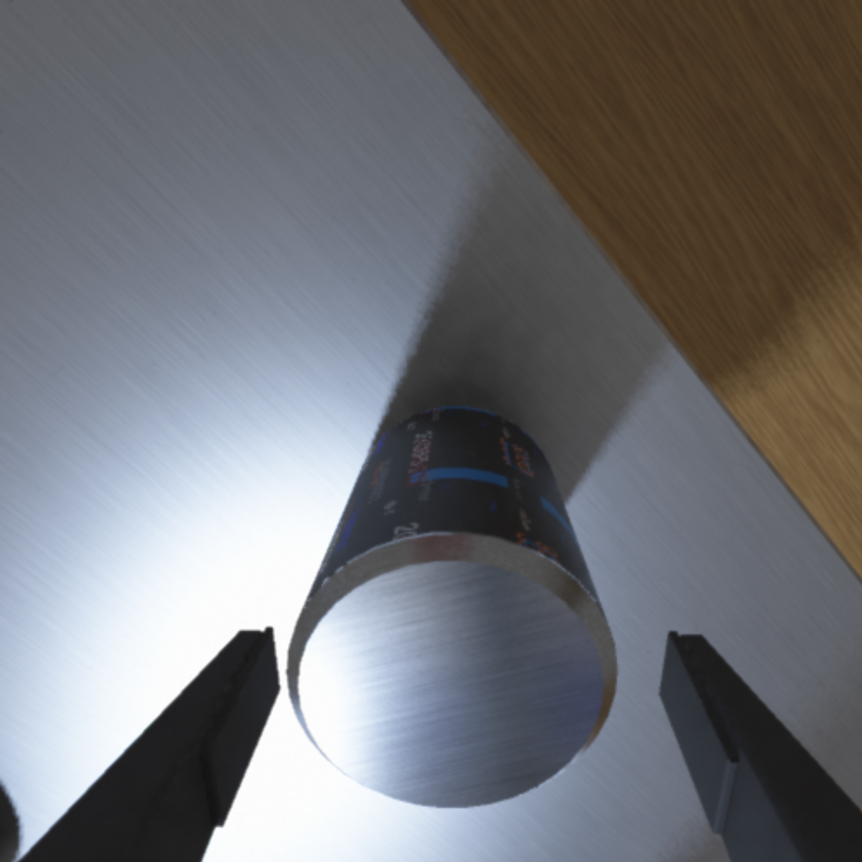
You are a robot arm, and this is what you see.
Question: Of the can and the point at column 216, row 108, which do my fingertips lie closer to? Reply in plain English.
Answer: Closer one's the can.

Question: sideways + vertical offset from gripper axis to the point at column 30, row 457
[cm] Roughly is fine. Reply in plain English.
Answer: Move 16 centimeters left and 0 centimeters up.

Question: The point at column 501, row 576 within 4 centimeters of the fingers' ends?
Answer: yes

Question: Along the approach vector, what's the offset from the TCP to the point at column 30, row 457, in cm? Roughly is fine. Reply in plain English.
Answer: That'd be 11 centimeters.

